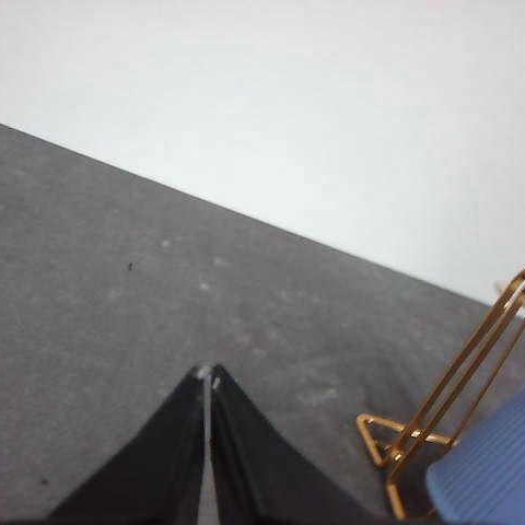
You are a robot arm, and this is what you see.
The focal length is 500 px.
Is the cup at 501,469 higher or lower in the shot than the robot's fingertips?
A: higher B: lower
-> B
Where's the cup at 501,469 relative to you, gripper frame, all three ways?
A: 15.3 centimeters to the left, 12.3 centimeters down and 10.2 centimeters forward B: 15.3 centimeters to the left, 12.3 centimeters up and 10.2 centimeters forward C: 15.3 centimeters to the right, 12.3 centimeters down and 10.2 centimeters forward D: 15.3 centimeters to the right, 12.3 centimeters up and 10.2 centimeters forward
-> C
